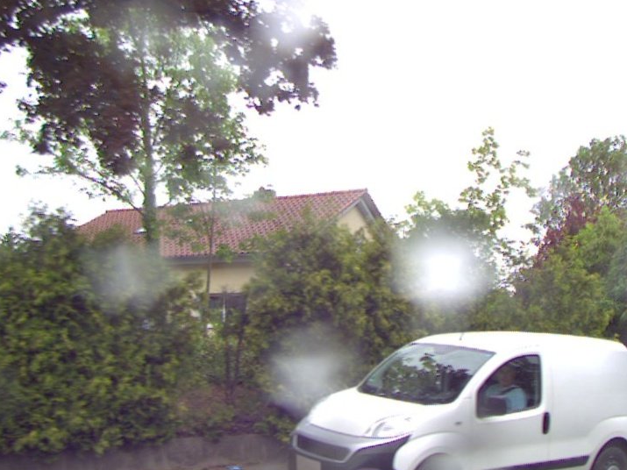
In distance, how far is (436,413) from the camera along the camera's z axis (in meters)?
7.82

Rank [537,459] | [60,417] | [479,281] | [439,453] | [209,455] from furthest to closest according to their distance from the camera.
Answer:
[479,281] → [209,455] → [60,417] → [537,459] → [439,453]

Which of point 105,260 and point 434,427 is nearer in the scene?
point 434,427

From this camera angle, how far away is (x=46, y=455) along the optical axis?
9125 millimetres

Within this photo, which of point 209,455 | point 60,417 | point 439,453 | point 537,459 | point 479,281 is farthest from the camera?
point 479,281

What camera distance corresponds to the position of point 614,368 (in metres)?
9.26

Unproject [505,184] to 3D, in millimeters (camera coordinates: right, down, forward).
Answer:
(3593, -888, 16457)

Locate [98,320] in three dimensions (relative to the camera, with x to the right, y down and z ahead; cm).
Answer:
(-234, 89, 929)

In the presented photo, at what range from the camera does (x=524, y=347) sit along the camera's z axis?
8706mm

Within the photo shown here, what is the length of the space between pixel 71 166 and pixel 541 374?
14777 mm

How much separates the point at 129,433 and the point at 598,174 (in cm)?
5556

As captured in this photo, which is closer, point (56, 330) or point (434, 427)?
point (434, 427)

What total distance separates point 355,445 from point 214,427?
3.12 m

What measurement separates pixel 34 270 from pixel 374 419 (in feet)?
12.6

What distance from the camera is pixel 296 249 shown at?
36.2 feet

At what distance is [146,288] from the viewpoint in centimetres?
972

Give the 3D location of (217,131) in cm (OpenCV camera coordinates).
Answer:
(-113, -114, 1026)

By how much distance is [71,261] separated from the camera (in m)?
9.38

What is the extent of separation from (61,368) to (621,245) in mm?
16408

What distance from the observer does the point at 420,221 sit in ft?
47.8

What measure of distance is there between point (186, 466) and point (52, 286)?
253 cm

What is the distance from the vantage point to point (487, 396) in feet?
26.4

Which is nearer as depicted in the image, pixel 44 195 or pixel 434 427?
pixel 434 427
